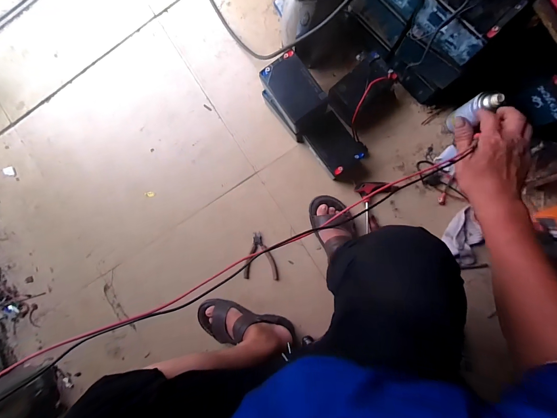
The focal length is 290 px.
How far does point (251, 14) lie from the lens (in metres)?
0.874

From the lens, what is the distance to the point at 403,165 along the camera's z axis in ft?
2.737

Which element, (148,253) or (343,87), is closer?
(343,87)

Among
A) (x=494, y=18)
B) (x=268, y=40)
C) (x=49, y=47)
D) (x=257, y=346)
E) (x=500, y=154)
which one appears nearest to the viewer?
(x=500, y=154)

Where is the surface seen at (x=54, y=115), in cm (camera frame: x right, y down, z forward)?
(-72.5, -30.4, 92.6)

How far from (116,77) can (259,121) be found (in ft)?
1.571

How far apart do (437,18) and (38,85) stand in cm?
117.3

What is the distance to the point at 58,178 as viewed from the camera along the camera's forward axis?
36.93 inches

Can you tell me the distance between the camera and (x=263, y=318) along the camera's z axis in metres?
0.825

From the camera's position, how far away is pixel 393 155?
83.7 cm

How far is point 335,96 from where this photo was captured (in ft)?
2.483

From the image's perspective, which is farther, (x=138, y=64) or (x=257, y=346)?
(x=138, y=64)

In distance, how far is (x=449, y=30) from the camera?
1.909 feet

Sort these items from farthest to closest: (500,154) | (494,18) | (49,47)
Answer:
(49,47) > (494,18) > (500,154)

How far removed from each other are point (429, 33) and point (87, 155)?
1.017m

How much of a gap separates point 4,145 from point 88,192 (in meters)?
0.341

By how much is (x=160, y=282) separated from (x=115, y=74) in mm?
674

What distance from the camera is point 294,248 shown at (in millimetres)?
862

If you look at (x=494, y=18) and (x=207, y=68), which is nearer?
(x=494, y=18)

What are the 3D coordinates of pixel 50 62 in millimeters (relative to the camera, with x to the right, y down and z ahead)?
(-750, -482, 938)

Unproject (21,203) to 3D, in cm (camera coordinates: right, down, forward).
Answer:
(-85.0, -1.9, 94.4)

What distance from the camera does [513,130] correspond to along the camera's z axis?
0.433m

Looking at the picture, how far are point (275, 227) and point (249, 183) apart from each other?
0.513 ft
